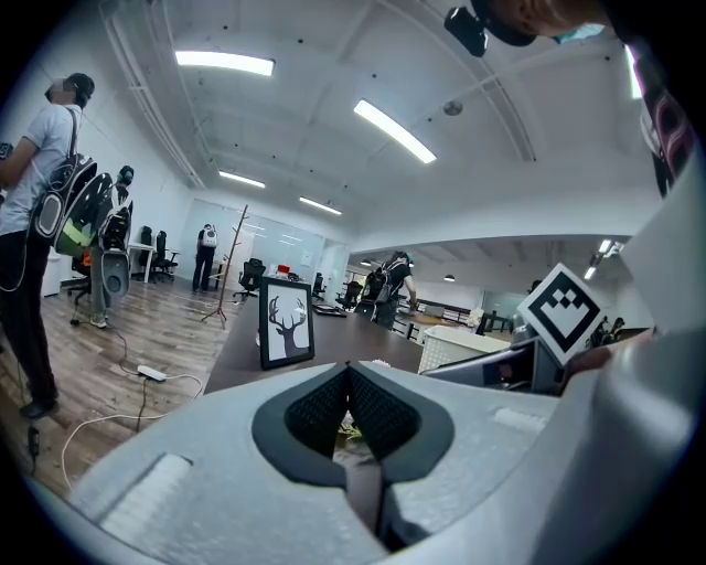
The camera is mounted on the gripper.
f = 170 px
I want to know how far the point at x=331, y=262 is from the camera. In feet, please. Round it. 18 ft
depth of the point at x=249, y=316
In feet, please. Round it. 2 ft
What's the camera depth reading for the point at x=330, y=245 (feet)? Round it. 18 ft
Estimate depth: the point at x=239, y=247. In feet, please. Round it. 14 ft
